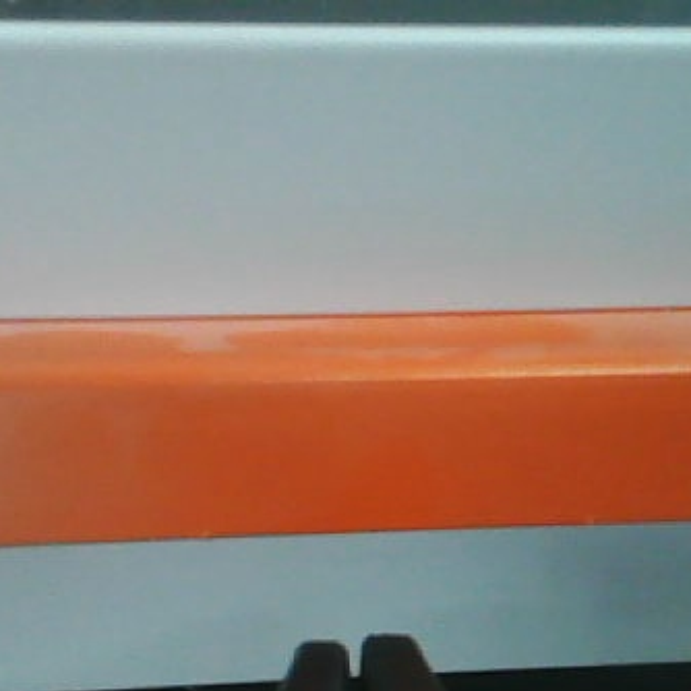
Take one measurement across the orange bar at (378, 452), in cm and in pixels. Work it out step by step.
Physical span: about 2.8 cm
Endpoints: (375, 318), (381, 529)
Span in the image = sqrt((381 - 375)^2 + (529 - 318)^2) = 211 px
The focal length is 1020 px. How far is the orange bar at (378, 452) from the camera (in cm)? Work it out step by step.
Depth = focal length * physical span / span in the image = 1020 * 2.8 / 211 = 13.5 cm
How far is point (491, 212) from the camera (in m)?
0.137
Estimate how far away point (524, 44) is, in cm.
12.8
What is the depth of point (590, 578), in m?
0.185
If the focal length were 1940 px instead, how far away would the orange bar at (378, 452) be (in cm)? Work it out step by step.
Depth = focal length * physical span / span in the image = 1940 * 2.8 / 211 = 25.7 cm
